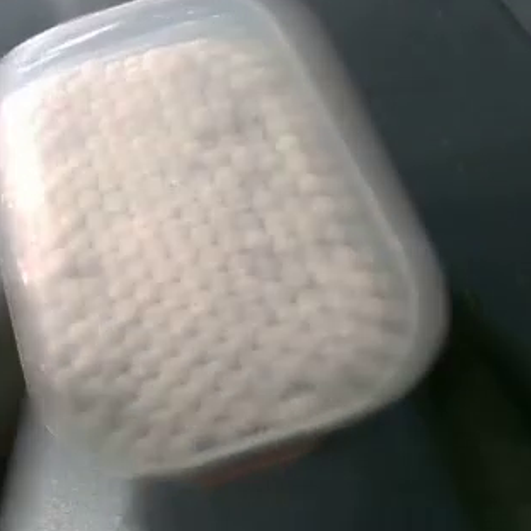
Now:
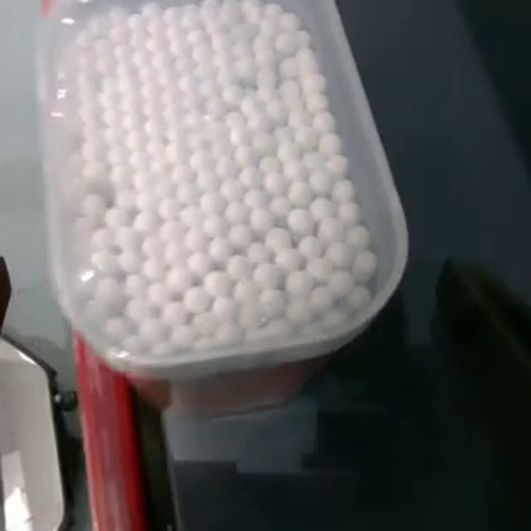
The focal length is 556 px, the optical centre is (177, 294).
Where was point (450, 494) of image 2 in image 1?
out of view
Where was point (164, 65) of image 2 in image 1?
moved
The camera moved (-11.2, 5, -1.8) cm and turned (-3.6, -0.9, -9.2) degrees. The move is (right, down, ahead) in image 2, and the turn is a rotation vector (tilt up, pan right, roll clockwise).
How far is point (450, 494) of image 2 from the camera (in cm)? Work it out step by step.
In image 1: out of view, so can't triangulate
Depth: about 15.3 cm
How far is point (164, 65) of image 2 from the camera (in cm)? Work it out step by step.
In image 1: it moved, so can't triangulate
Depth: about 11.4 cm
